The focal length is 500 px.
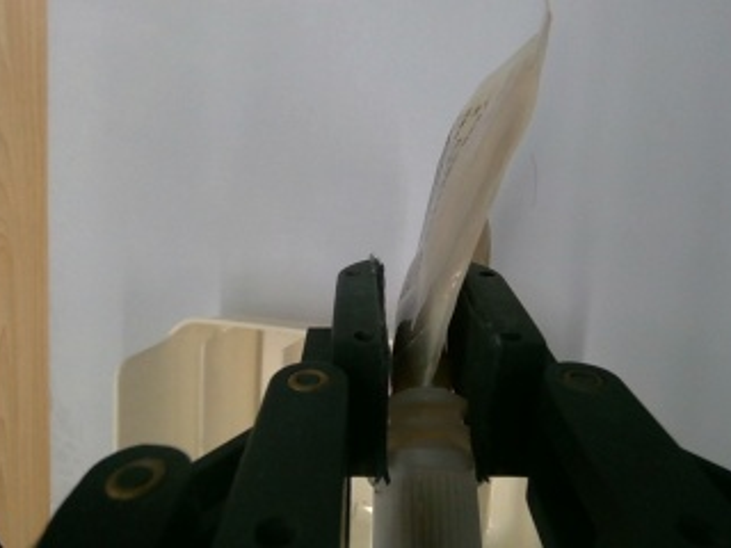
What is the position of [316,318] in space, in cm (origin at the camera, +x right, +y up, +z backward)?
(-3.3, -3.0, -33.7)

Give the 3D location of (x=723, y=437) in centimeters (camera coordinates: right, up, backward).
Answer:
(20.4, -9.3, -28.1)

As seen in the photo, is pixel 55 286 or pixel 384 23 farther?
pixel 55 286

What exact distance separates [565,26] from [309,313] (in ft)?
0.758

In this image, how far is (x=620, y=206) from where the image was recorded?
0.915 ft

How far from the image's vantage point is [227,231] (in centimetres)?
34.6

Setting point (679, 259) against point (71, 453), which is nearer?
point (679, 259)

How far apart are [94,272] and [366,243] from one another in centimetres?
22.0

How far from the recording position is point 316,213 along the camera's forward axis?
0.327m

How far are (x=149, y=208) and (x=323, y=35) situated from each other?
0.570 ft

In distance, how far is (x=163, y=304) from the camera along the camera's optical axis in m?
0.369

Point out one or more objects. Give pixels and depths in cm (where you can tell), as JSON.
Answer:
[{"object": "cream tray", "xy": [204, 377], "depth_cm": 29.2}, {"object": "pouch", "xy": [467, 181]}]

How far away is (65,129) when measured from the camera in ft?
1.215

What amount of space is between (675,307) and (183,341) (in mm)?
290

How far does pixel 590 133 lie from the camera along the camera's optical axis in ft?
0.910

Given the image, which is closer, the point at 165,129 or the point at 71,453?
the point at 165,129

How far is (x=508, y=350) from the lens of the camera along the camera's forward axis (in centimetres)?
7.6

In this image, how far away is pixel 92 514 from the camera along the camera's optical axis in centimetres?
5.4
